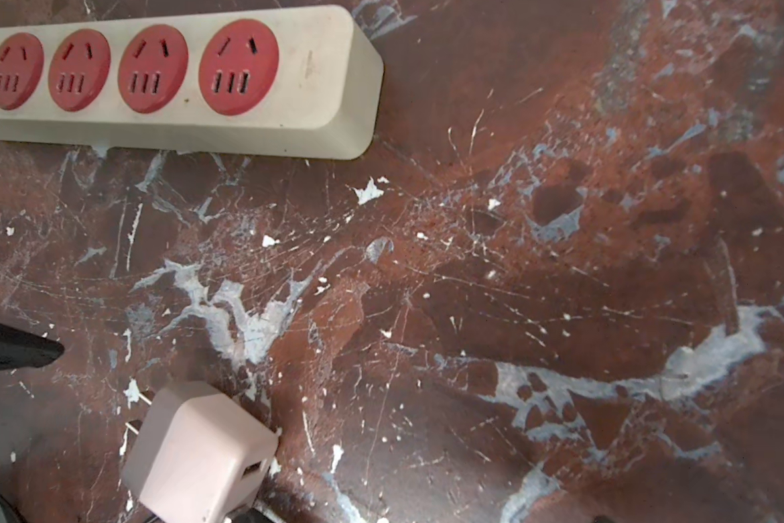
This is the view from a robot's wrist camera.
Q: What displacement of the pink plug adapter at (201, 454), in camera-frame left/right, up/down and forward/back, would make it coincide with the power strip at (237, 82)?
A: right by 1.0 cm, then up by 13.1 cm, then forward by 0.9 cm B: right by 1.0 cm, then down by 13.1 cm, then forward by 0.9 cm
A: A
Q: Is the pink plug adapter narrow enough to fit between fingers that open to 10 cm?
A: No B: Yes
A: B
